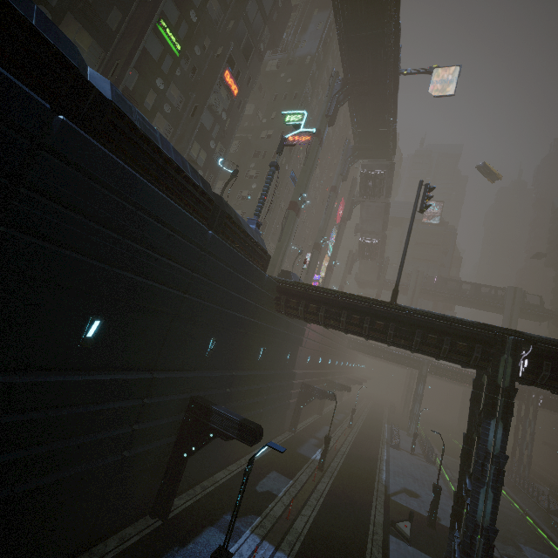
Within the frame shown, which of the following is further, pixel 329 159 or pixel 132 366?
pixel 329 159

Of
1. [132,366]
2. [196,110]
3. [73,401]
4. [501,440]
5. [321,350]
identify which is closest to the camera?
[73,401]

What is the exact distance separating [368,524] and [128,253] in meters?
19.4

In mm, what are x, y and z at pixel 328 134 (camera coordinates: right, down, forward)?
(9214, -26991, 52188)

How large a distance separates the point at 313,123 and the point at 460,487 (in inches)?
1913

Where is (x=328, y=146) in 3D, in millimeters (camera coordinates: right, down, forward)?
(9446, -25329, 53500)

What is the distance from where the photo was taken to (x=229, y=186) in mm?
34344

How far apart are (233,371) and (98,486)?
769 cm

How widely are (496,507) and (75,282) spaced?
1853 cm

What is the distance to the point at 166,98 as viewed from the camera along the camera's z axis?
21.1 metres

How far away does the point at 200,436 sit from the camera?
39.2 ft

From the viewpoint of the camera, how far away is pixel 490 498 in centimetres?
1233

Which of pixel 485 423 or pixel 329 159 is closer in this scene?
pixel 485 423

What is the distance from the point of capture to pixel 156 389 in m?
10.6

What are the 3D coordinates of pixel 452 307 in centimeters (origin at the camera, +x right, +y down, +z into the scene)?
(4346, 712, 7006)

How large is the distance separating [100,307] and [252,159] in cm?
3222

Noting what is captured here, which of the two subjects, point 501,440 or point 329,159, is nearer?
point 501,440

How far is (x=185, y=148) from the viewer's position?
2180 centimetres

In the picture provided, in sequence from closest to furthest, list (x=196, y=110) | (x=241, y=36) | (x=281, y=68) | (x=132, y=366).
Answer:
(x=132, y=366) → (x=196, y=110) → (x=241, y=36) → (x=281, y=68)

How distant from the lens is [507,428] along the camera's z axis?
1285 cm

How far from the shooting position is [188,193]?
36.1ft

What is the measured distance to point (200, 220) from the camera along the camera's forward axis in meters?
11.5

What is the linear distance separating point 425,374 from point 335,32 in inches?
2259
